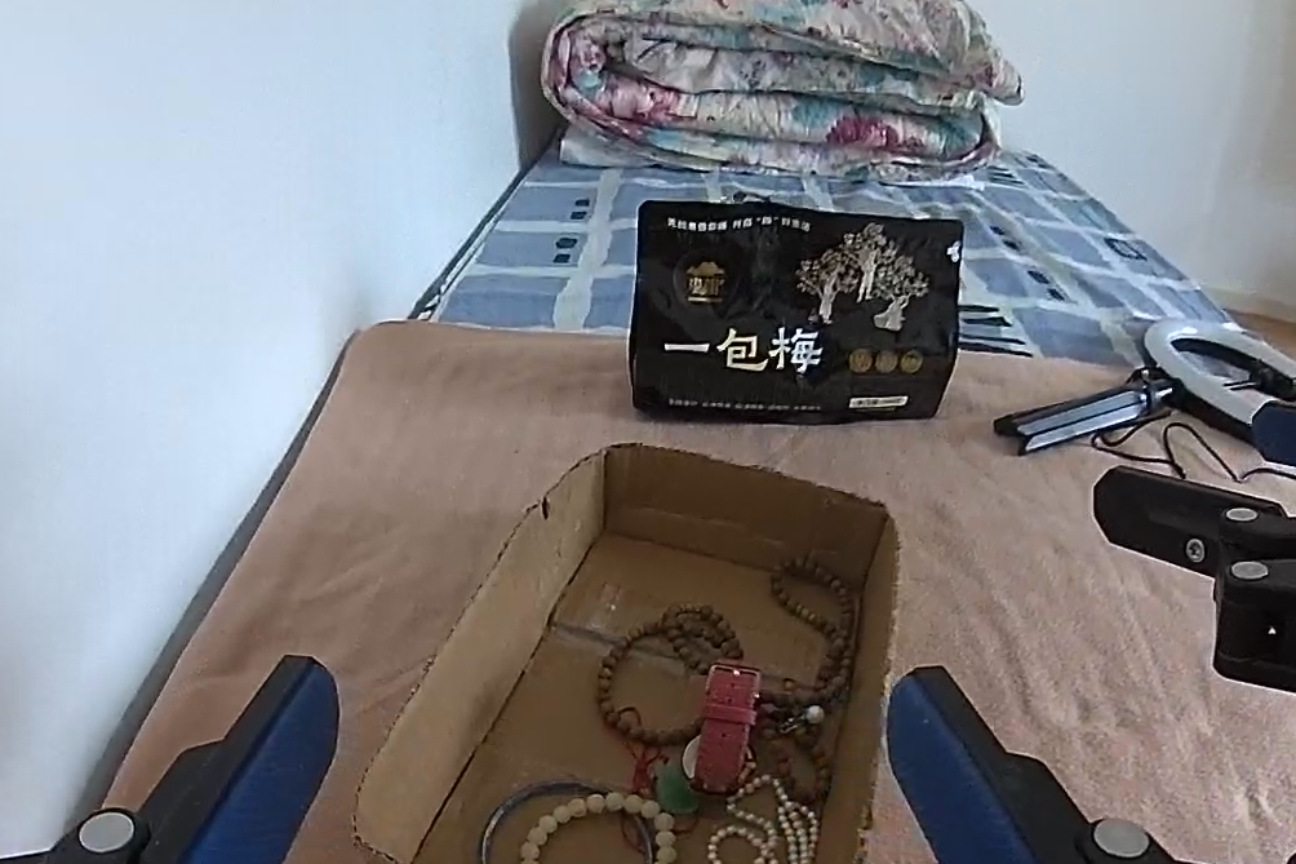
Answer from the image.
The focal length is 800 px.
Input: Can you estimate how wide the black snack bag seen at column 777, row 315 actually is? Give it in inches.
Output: Approximately 5.8 inches.
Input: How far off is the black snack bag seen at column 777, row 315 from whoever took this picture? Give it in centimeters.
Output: Its depth is about 52.6 centimeters.
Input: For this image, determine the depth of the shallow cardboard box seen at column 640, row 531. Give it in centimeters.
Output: I'd estimate 44.9 centimeters.
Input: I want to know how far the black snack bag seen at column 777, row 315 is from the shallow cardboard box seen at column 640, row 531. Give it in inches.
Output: Best guess: 7.3 inches.
